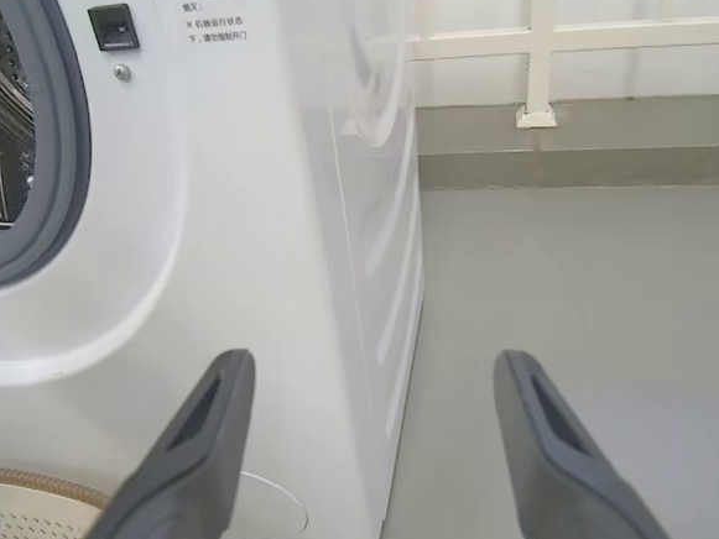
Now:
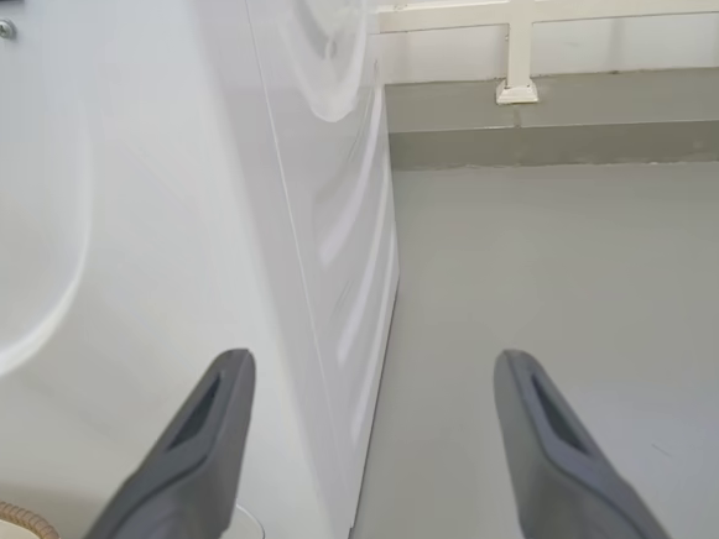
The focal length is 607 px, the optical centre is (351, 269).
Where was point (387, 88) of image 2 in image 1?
[417, 113]
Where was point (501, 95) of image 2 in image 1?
[521, 120]
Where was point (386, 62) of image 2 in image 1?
[415, 89]
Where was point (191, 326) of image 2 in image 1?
[259, 326]
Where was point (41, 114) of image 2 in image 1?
[143, 142]
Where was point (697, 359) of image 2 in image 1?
[707, 371]
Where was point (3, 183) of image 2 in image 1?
[102, 199]
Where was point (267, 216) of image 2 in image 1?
[331, 232]
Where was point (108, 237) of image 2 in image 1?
[195, 247]
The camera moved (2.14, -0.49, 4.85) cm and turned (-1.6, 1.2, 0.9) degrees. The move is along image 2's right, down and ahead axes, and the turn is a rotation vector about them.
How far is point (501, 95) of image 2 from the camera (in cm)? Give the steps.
Match in image 1: (521, 120)
Lens distortion: small
With the camera's turn undone = (521, 120) rotated by (1.6, -1.2, -0.9) degrees = (506, 100)
Parallax in x = 506 - 501 = 5 px, too small to triangulate
Estimated depth ≈ 99.8 cm
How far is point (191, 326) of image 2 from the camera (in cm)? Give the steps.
Match in image 1: (259, 326)
Lens distortion: small
With the camera's turn undone = (259, 326) rotated by (1.6, -1.2, -0.9) degrees = (247, 311)
Parallax in x = 247 - 191 = 56 px
Pixels from centre = 247 - 351 = -104 px
Depth = (focal length · move right - pixels from centre · move ahead) / parallax = (607 · 2.14 - (-104) · 4.85) / 56 = (1298.98 - (-504.4)) / 56 = 1803.38 / 56 = 32.2 cm
